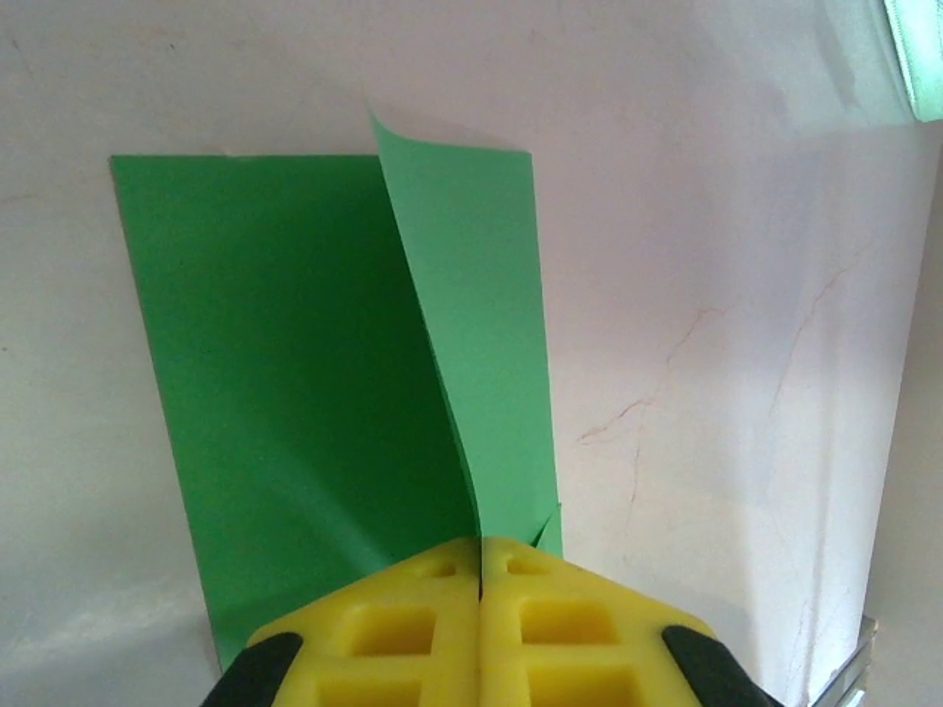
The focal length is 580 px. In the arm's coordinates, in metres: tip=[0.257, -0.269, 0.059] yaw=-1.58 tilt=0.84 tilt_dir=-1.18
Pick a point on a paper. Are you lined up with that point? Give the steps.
Paper: at (332, 442)
Spot straight below the gripper: (341, 497)
Error right in the picture ≈ -0.001 m
Error up in the picture ≈ 0.013 m
Picture right, in the arm's axes = (cos(yaw), sin(yaw)) = (cos(-1.58), sin(-1.58)) = (-0.009, -1.000)
Picture up, in the arm's axes = (-sin(yaw), cos(yaw)) = (1.000, -0.009)
Move = error right × picture right + error up × picture up = -0.001 × (-0.009, -1.000) + 0.013 × (1.000, -0.009) = (0.013, 0.001) m
Target = tip + move = (0.257, -0.269) + (0.013, 0.001) = (0.270, -0.268) m
Distance to move = √(0.013² + 0.001²) = 0.013 m
Lined up (within 0.02 m)? 0.013 < 0.02, so yes
